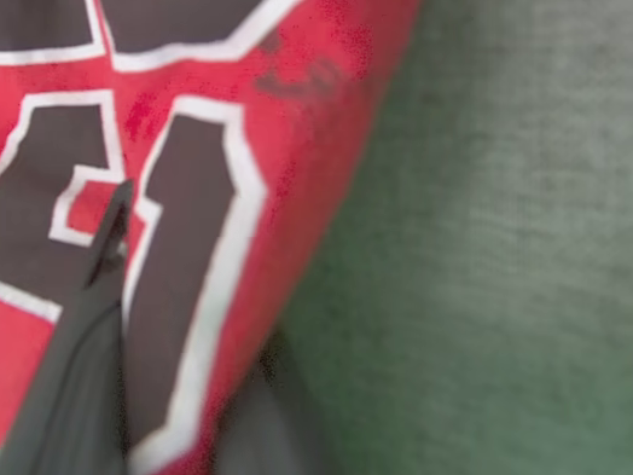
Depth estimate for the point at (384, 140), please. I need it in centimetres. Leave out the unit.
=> 9.5
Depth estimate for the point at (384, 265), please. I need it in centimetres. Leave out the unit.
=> 10.1
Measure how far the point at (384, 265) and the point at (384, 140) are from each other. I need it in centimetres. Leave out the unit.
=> 2.0
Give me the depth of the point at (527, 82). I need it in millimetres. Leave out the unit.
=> 82
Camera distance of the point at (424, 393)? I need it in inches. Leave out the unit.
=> 4.1
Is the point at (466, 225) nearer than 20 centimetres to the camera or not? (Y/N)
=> Y.
